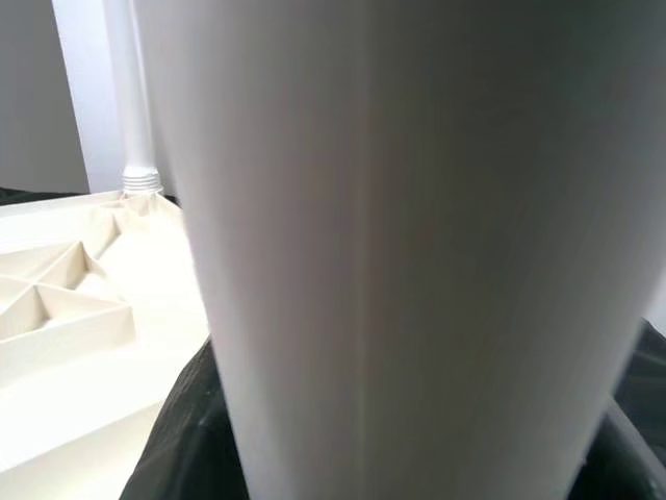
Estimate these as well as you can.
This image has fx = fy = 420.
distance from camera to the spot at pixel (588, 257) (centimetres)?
5.1 cm.
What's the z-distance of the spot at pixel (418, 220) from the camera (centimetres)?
4.7 cm.
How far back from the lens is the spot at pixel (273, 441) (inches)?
2.5 in.
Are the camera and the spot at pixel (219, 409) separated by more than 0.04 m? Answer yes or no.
Yes.
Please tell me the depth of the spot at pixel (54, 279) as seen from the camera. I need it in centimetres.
37.6 cm.
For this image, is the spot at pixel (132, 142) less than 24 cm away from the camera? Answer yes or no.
No.
